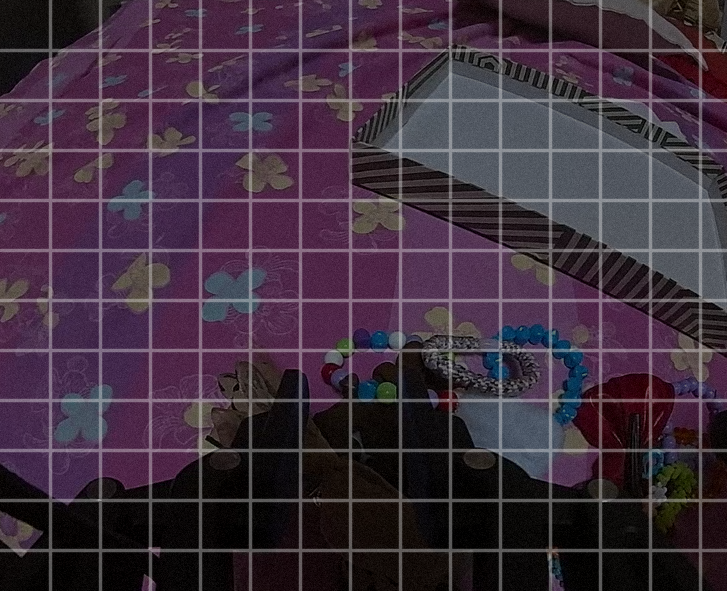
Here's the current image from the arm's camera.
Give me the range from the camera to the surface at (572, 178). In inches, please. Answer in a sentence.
That's 12.0 inches.
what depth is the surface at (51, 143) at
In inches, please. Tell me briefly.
11.2 inches from the camera.
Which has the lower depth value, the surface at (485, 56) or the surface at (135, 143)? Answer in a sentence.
The nearer one is the surface at (135, 143).
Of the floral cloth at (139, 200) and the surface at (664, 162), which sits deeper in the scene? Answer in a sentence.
That would be the surface at (664, 162).
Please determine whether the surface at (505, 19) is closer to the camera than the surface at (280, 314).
no
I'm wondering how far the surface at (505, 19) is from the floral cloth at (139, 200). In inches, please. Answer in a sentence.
They're about 22.9 inches apart.
